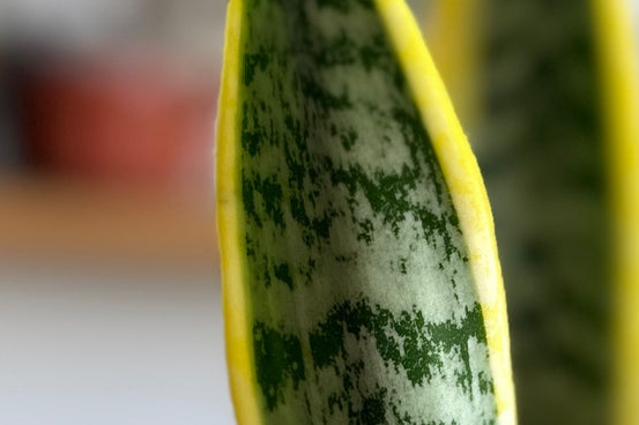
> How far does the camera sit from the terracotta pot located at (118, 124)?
It's 150.0 centimetres away.
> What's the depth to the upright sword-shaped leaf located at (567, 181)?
It's 83.7 centimetres away.
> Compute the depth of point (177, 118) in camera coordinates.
Point (177, 118) sits about 150.2 centimetres away.
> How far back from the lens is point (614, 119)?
I'd say 82.4 centimetres.
